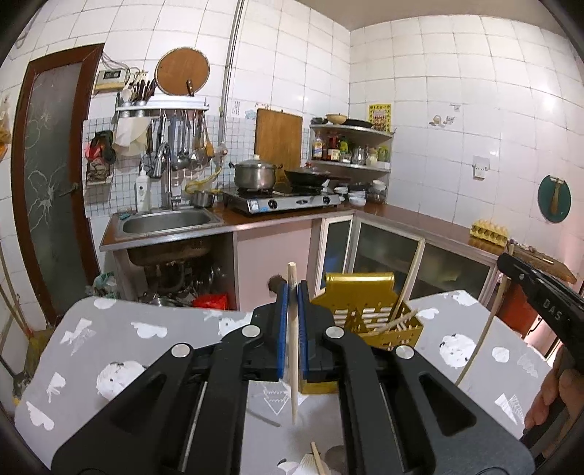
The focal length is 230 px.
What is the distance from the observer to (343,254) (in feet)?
5.42

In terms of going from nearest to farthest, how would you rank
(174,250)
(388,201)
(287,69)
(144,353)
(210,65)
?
(144,353) → (174,250) → (210,65) → (287,69) → (388,201)

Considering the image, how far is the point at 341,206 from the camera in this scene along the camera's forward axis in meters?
1.62

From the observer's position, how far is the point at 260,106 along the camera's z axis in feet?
4.91

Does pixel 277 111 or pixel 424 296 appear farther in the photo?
pixel 277 111

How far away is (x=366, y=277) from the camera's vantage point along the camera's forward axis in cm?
30.5

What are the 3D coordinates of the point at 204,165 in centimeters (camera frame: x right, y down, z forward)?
(-57.2, -44.0, 134.9)

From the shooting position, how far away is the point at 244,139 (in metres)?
1.51

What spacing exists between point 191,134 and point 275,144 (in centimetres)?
67.1

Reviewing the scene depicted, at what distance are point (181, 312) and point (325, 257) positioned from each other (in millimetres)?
1216

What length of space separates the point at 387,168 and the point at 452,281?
114.4 cm

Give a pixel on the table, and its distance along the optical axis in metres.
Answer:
[120,329], 0.313 metres

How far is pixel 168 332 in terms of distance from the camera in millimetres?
347

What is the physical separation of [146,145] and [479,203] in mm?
2283

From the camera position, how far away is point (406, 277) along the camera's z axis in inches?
50.92

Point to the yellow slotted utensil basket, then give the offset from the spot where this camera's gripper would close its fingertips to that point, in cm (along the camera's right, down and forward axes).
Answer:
(369, 311), offset (11.8, 8.4, 18.5)

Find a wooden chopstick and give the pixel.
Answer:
[292, 365]

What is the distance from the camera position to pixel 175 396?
4.3 centimetres

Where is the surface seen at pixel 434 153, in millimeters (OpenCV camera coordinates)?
(1177, -652, 1508)

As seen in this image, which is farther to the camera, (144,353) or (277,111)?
(277,111)
